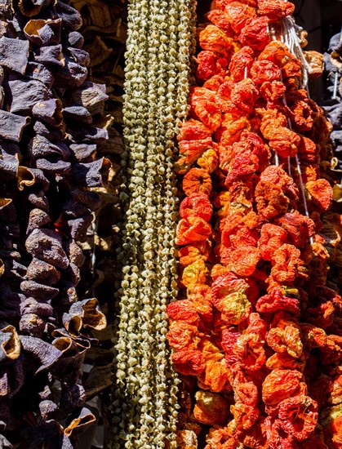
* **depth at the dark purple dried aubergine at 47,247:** 1.316 metres
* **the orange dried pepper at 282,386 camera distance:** 1.395 metres
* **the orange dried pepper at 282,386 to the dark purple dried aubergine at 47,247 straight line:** 0.347 metres
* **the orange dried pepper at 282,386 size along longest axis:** 0.057 metres
